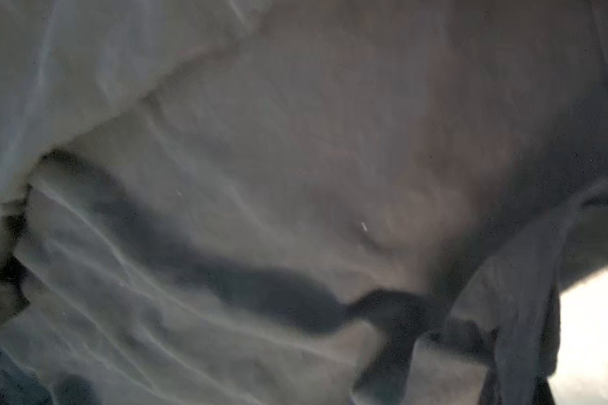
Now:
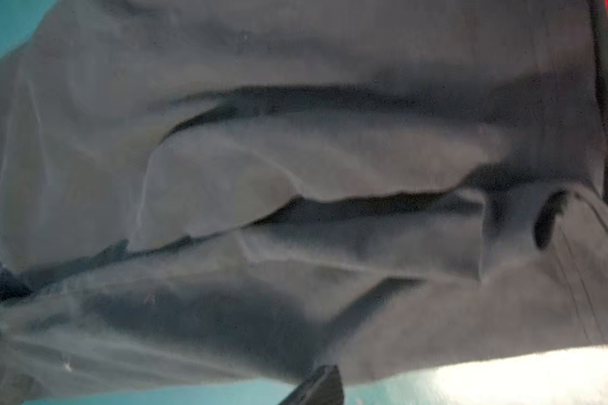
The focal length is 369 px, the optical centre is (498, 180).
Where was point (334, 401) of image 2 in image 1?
on the gripper
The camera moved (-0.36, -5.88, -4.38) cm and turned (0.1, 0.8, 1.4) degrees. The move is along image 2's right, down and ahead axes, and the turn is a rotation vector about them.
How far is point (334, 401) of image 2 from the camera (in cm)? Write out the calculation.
Same point in image 1: it moves with the camera, so can't triangulate
Estimated depth ~ 9.2 cm
